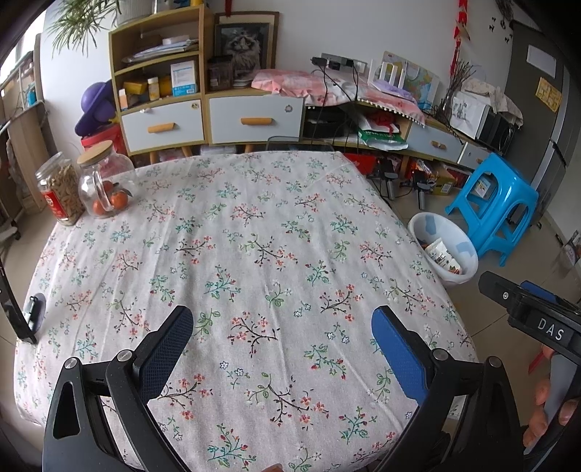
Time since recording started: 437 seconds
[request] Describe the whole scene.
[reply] A large table with a floral-patterned cloth fills most of the view, with two jars at its left edge and black gripper fingers in the foreground. Behind it are cabinets with white drawers, shelves and assorted clutter. A blue plastic stool and a white bin sit on the tiled floor to the right, where part of a person's hand is also visible.
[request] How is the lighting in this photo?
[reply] Bright and fairly even.
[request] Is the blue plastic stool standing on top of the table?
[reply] No, the blue stool is on the floor to the right of the table.
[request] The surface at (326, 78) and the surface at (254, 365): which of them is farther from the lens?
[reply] surface at (326, 78)
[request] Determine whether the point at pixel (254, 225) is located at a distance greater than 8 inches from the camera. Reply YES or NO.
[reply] YES
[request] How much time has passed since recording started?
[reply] 437 seconds have passed since recording started.
